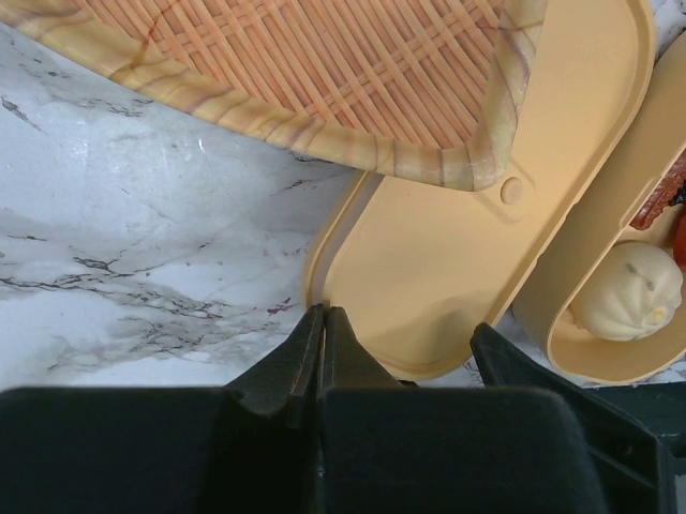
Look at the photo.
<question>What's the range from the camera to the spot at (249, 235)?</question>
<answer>19.9 centimeters</answer>
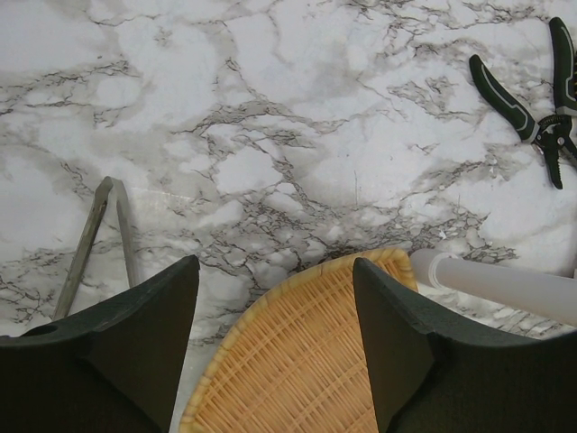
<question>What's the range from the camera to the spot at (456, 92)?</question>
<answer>35.1 centimeters</answer>
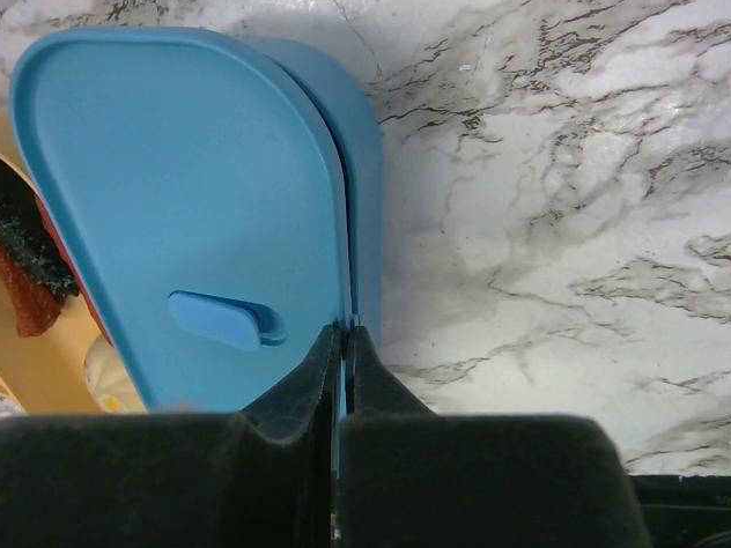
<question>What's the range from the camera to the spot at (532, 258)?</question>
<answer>17.8 centimeters</answer>
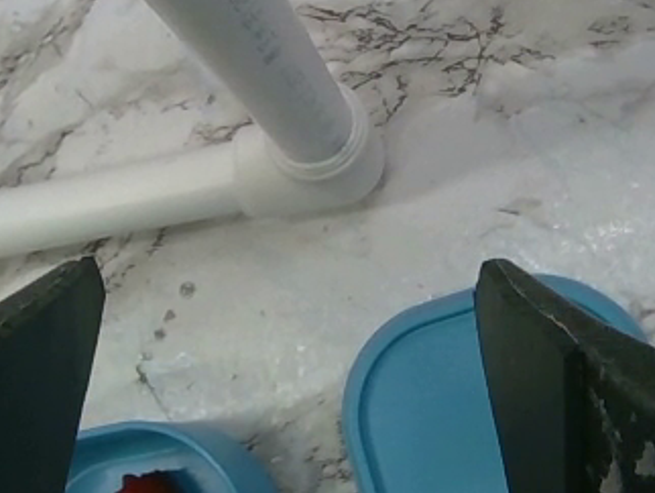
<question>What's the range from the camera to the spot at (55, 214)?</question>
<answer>28.8 centimeters</answer>
